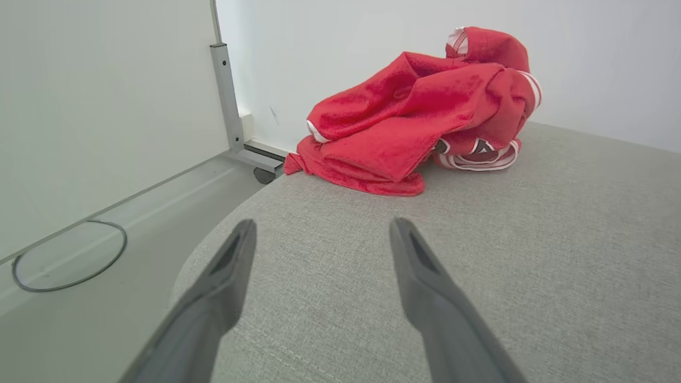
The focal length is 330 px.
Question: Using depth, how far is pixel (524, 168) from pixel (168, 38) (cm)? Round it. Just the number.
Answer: 81

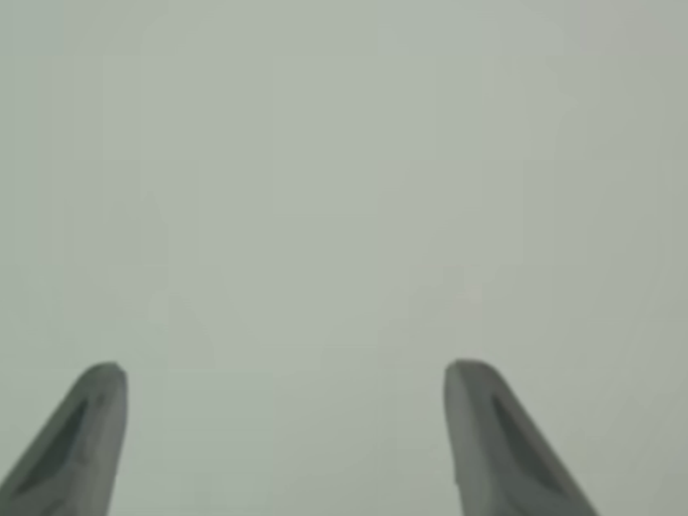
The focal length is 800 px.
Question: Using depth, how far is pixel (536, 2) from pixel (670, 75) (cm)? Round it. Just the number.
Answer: 8

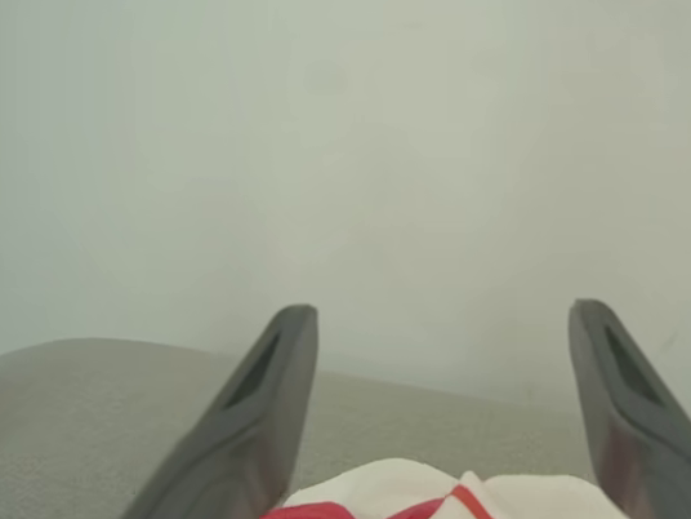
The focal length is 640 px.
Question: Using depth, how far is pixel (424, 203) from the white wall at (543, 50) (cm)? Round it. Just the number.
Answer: 17

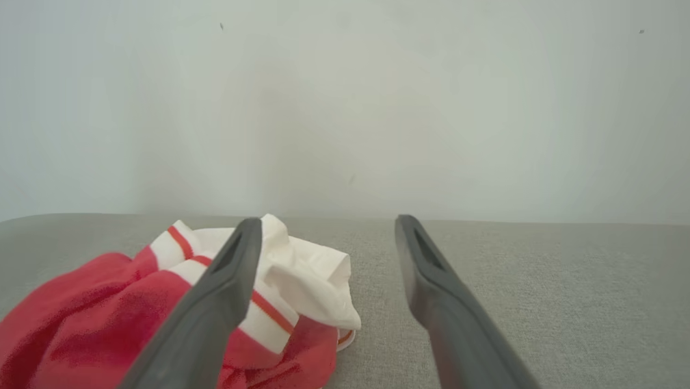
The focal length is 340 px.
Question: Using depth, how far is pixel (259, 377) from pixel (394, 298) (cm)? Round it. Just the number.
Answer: 14

